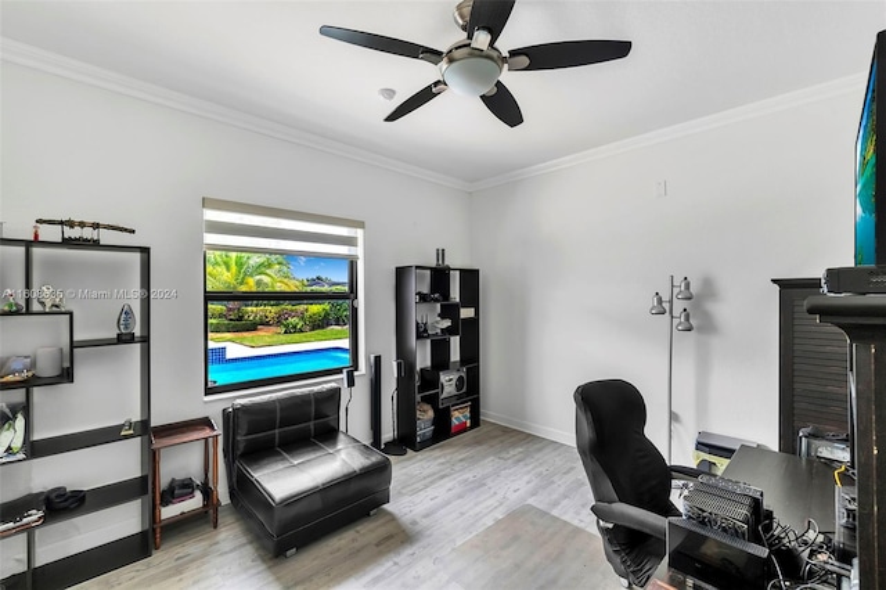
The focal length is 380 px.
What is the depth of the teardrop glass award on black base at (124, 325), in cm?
224.6
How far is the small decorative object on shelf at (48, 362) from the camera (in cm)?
201.4
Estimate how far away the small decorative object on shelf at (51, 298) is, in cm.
202.0
